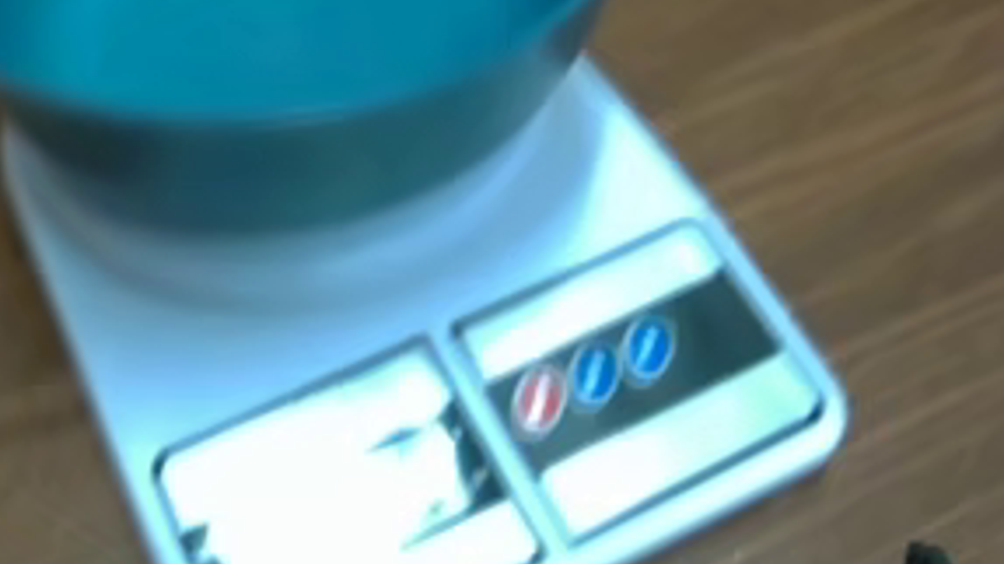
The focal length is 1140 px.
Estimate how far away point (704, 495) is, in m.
0.245
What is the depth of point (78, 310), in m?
0.270
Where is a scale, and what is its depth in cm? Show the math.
Position in the image: (456, 394)
Edges: (112, 451), (704, 197)
Size in pixels = √((704 - 112)² + (451 - 197)²) = 644 px
Actual size ≈ 15.3 cm
Distance from the camera = focal length · actual size / size in pixels = 1140 · 15.3 / 644 = 27.1 cm
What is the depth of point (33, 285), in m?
0.303
